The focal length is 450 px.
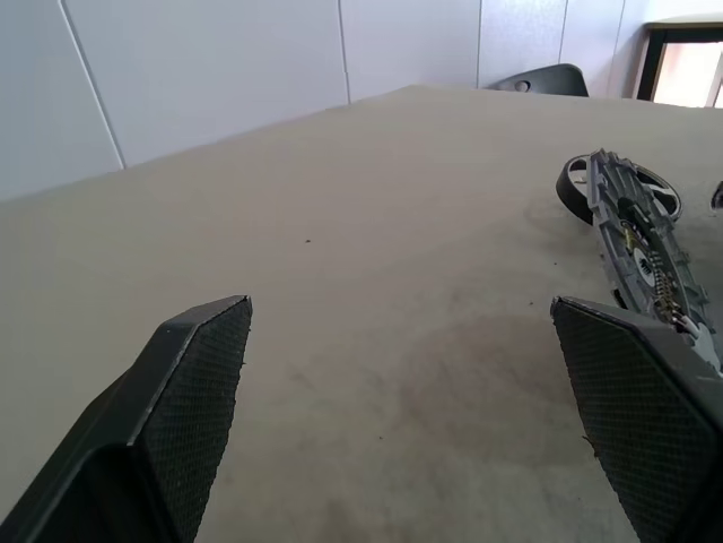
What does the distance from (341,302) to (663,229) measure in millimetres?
161

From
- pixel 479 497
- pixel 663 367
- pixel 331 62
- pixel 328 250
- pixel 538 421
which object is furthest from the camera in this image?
pixel 331 62

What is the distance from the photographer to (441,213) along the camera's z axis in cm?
34.6

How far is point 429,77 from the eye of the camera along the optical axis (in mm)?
858

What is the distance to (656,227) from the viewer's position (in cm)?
18.4

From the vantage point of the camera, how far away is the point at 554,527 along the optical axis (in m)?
0.142

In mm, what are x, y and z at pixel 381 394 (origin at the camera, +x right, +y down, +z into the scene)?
(9, 52, 197)

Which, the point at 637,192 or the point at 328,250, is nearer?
the point at 637,192

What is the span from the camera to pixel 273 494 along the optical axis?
0.161 metres

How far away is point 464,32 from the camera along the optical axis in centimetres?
86.8

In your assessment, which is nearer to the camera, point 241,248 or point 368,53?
point 241,248

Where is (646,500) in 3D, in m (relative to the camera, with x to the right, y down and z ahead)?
(0.045, 0.035, 0.070)

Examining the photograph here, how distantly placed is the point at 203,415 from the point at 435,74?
90.8 cm

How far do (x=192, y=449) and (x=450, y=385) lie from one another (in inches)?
5.68

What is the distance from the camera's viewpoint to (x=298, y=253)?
0.309 metres

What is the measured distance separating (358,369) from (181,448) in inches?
5.79

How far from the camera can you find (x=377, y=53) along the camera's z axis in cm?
76.8

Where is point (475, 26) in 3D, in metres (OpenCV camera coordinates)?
(0.226, -0.503, 0.877)

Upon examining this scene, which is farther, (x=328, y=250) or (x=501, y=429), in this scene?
(x=328, y=250)

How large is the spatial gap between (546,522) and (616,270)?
8.4 cm

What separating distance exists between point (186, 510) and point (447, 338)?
6.72 inches

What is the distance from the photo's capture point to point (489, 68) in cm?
94.3

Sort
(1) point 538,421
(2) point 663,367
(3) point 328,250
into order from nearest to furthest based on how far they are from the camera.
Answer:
(2) point 663,367 → (1) point 538,421 → (3) point 328,250
